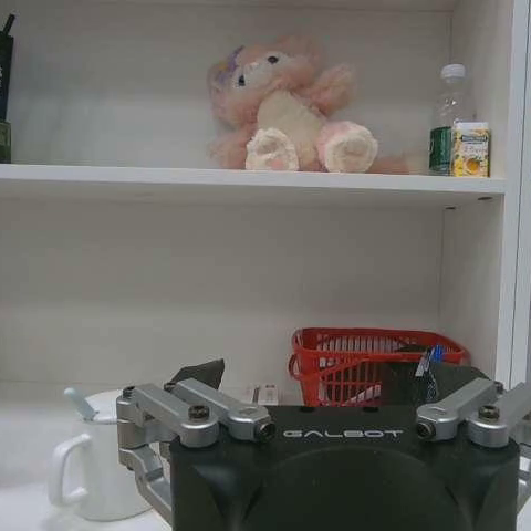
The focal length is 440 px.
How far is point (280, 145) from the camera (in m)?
0.566
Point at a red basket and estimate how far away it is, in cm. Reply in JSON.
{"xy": [335, 362], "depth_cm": 59.5}
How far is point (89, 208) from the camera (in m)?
0.754
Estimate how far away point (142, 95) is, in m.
0.746
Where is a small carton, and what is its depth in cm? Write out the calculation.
Pixel: (470, 135)
Edges: (452, 148), (487, 149)
Size in the image = sqrt((487 - 452)^2 + (149 - 148)^2) = 35 px
Real size ≈ 4.5 cm
Distance from the camera = focal length * real size / size in the image = 440 * 4.5 / 35 = 56.6 cm
